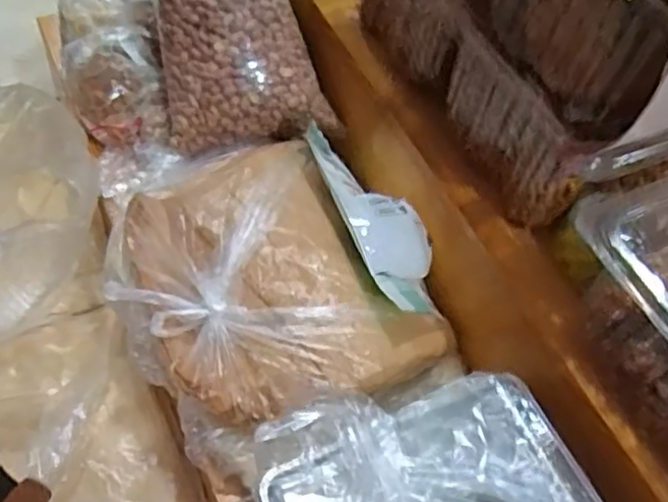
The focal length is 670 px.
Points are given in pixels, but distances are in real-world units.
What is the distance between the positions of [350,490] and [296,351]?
5.56 inches

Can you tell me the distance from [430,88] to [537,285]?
227 millimetres

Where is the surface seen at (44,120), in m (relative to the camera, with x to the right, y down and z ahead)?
(-0.338, -0.151, 0.757)

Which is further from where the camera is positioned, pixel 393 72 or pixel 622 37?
pixel 393 72

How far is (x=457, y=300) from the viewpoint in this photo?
710mm

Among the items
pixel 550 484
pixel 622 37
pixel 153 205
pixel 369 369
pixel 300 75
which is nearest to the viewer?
pixel 622 37

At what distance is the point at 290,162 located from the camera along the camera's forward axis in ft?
2.357

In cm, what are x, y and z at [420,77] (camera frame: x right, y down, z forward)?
(8.5, -17.4, 70.2)

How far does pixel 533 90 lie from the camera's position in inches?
22.70

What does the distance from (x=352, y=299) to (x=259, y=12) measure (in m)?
0.336

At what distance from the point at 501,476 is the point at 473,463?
0.024 meters

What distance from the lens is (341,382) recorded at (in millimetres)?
594

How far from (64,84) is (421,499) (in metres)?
0.659

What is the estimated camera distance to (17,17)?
1270mm

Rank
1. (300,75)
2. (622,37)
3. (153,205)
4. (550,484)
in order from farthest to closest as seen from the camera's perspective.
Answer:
1. (300,75)
2. (153,205)
3. (550,484)
4. (622,37)

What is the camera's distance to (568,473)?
0.542 metres

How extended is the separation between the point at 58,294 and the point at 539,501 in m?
0.590

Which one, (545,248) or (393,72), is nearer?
(545,248)

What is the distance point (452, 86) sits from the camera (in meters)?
0.641

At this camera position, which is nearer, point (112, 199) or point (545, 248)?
point (545, 248)

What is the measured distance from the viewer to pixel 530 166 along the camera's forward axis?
589 millimetres

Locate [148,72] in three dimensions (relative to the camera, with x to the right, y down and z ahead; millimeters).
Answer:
(-230, -218, 818)

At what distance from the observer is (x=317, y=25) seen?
0.777 meters
